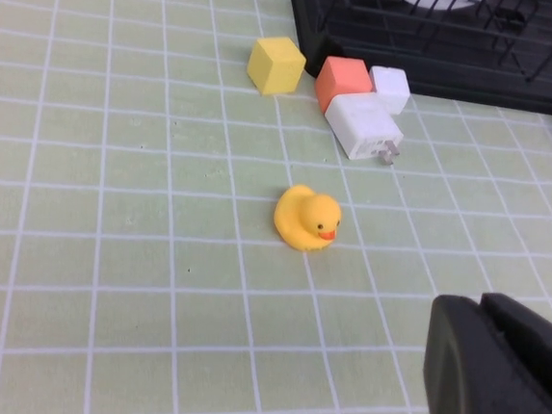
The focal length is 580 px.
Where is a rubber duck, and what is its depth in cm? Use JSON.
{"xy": [306, 216], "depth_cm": 40.4}
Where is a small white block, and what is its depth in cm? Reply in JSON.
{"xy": [362, 125], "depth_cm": 48.5}
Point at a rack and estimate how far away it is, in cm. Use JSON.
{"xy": [490, 52], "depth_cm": 62.0}
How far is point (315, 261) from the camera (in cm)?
42.0
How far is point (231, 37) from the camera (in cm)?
57.4
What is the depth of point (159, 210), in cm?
41.7
